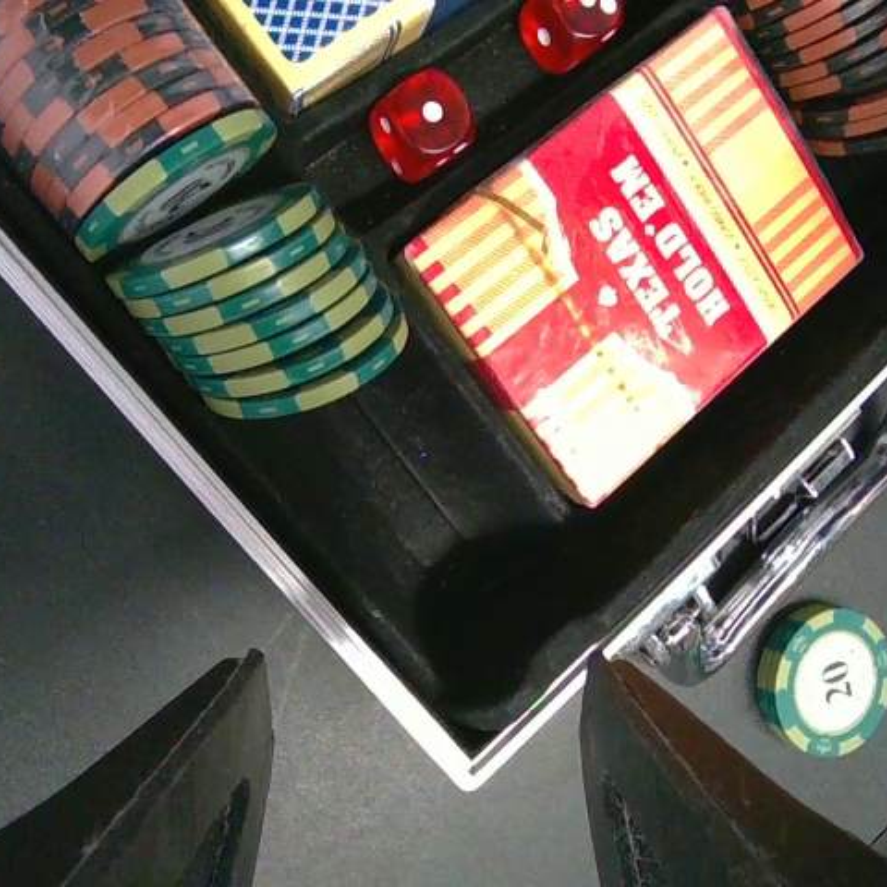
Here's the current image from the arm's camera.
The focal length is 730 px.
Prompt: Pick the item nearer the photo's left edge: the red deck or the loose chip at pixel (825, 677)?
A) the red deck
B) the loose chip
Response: A

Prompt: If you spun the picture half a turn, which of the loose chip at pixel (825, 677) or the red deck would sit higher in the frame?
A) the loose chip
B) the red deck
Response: A

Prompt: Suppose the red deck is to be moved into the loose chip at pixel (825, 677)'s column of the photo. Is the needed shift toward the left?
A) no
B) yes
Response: A

